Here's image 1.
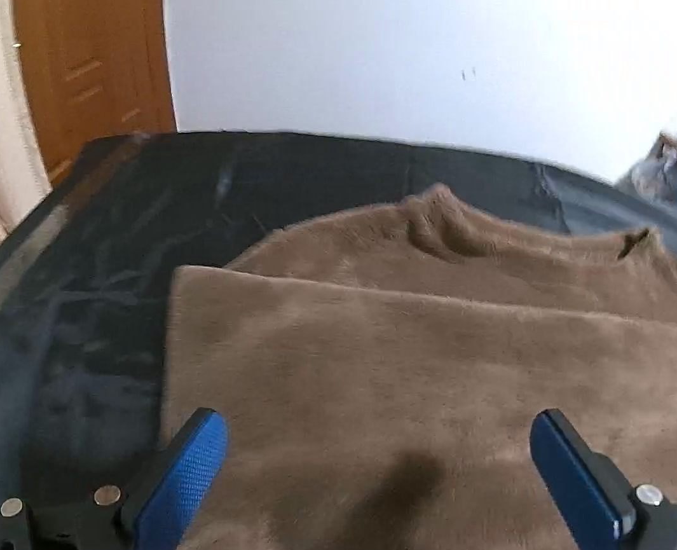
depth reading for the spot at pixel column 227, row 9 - 1.272 m.
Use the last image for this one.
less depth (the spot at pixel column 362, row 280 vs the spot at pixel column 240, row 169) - The spot at pixel column 362, row 280.
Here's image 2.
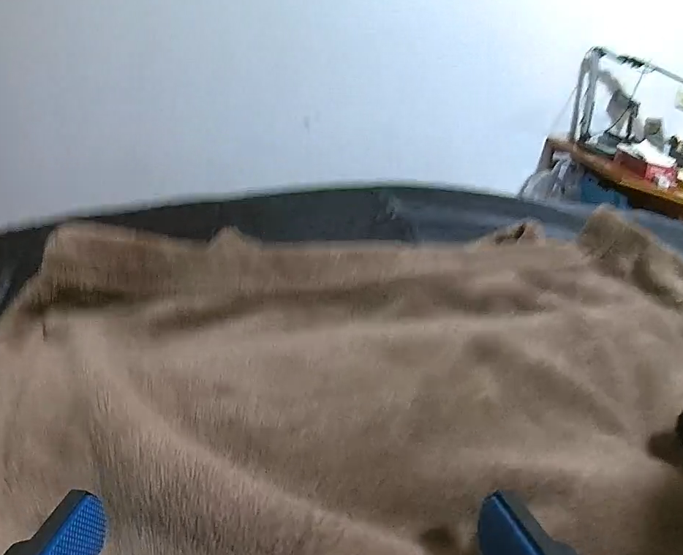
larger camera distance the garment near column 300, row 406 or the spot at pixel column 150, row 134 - The spot at pixel column 150, row 134.
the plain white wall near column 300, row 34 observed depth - 1.274 m.
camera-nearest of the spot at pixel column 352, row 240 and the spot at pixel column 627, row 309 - The spot at pixel column 627, row 309.
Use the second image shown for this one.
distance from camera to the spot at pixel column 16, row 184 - 1.320 m.
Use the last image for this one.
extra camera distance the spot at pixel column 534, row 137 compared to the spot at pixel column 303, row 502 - 1.439 m.
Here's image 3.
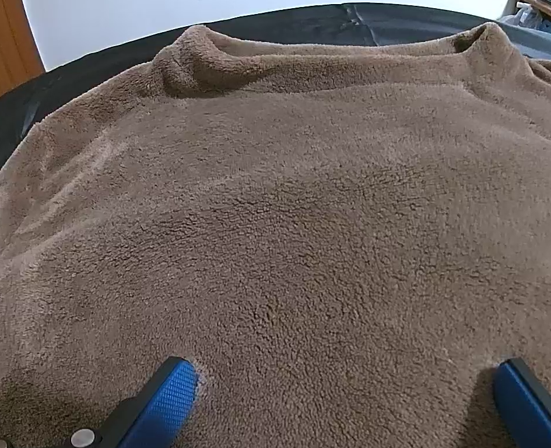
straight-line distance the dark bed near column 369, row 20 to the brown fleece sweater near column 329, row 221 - 0.299 m.
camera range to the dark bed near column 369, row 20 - 0.328 m.
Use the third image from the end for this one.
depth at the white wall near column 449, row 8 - 1.161 m.
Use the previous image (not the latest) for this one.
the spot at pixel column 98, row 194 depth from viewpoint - 1.417 m.
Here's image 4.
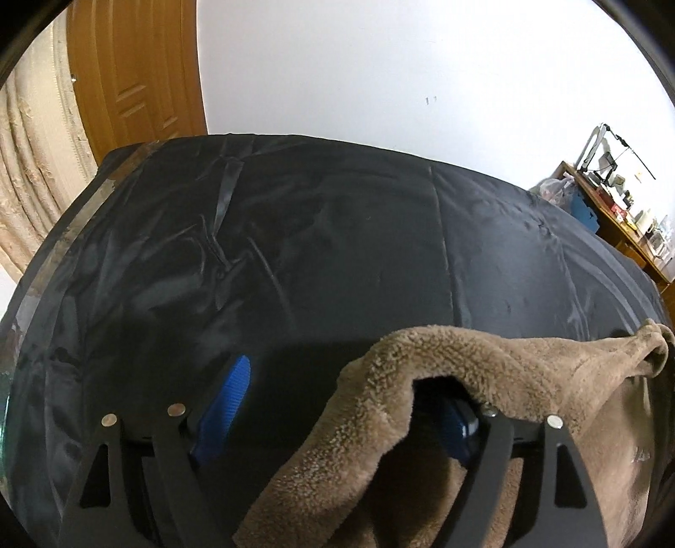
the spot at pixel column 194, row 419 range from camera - 0.066 m.
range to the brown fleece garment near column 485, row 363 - 0.076 m.
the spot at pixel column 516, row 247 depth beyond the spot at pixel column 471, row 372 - 0.146 m.
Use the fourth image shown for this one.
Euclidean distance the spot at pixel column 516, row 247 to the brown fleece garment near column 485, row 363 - 0.212 m.
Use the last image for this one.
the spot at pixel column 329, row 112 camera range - 1.163 m.
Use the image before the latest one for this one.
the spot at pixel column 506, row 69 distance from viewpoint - 0.207 m.
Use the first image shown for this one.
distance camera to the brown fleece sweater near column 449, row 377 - 0.165 m.
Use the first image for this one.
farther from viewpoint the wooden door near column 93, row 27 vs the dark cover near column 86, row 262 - The wooden door.
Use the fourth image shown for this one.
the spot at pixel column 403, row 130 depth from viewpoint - 1.193 m.
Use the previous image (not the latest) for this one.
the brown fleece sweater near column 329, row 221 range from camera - 0.134 m.
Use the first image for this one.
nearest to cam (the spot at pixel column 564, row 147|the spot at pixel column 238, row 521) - The spot at pixel column 238, row 521.
